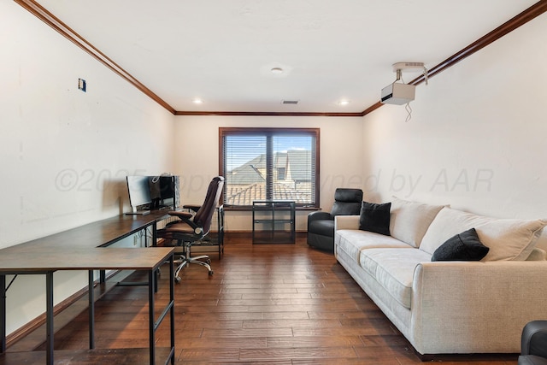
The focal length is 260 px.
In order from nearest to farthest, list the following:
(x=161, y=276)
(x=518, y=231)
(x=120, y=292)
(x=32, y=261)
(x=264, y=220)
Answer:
(x=32, y=261)
(x=518, y=231)
(x=120, y=292)
(x=161, y=276)
(x=264, y=220)

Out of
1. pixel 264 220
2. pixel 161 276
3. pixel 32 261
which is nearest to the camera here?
pixel 32 261

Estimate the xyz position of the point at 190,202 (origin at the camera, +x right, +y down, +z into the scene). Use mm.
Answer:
(-1725, 407, 5438)

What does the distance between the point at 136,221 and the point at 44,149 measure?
3.45 ft

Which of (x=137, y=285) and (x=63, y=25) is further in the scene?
(x=137, y=285)

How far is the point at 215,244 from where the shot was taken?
15.4 feet

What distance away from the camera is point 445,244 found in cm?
208

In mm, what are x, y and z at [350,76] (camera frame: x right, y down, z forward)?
(1014, -1389, 3443)

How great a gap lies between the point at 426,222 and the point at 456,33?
188cm

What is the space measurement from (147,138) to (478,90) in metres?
4.22

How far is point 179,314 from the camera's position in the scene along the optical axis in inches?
94.4

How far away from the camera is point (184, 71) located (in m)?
3.26

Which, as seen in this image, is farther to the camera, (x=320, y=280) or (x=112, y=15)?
(x=320, y=280)

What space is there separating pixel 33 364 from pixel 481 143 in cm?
384

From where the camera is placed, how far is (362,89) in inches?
156

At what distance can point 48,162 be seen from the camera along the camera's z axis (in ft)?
7.14

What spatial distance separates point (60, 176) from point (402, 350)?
313 centimetres

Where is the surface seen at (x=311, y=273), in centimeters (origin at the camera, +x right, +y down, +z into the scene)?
(49, 117, 339)

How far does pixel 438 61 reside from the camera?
9.77ft

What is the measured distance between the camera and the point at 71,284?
2.51 meters

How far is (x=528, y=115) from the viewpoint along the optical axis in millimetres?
2104

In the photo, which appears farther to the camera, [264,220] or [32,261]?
[264,220]

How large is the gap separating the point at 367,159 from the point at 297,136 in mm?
1510
